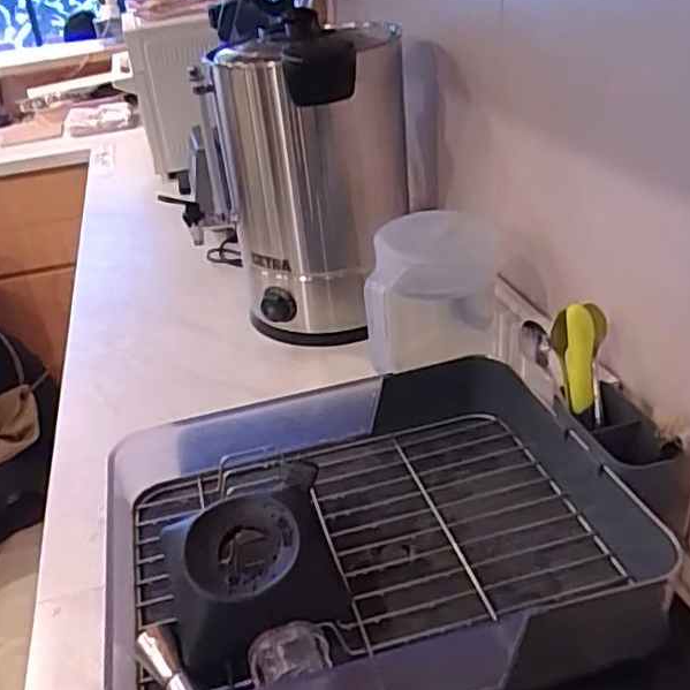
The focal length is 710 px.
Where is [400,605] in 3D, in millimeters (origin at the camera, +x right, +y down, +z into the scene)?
(45, 215, 593)

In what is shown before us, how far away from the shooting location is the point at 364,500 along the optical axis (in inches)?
27.64

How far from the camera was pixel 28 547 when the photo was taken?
1884 mm

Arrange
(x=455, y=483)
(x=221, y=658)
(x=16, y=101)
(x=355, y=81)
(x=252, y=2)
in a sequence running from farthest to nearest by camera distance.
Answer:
(x=16, y=101)
(x=252, y=2)
(x=355, y=81)
(x=455, y=483)
(x=221, y=658)

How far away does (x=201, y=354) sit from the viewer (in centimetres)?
105.5

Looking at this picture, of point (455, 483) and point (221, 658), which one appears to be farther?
point (455, 483)

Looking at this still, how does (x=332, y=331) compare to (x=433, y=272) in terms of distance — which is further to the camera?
(x=332, y=331)

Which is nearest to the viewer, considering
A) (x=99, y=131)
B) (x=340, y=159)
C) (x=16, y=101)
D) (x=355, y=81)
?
(x=355, y=81)

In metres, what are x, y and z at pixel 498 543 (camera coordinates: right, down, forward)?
(0.135, 0.177, 0.647)

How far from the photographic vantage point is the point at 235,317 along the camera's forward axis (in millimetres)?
1104

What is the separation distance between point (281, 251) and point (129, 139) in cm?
148.6

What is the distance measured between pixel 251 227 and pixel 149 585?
60.6cm

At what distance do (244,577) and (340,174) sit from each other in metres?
0.584

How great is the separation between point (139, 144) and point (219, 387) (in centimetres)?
158.8

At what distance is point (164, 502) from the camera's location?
718mm

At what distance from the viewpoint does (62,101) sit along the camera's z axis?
2.332 meters

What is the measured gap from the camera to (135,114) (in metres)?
2.260

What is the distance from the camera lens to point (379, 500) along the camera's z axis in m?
0.701

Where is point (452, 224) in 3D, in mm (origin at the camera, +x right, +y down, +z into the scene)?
(116, -133, 789)

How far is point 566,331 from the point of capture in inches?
26.95

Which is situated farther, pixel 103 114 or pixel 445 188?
pixel 103 114

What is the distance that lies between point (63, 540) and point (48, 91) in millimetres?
2050

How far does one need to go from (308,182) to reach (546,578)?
0.608 metres
